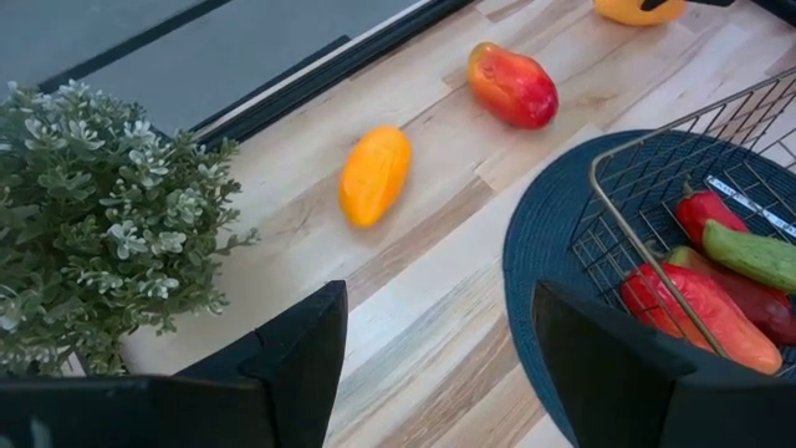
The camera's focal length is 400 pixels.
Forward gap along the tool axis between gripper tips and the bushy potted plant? Close to 11.8 cm.
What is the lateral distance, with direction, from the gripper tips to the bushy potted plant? From here, 17.2 cm left.
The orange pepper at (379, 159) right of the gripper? No
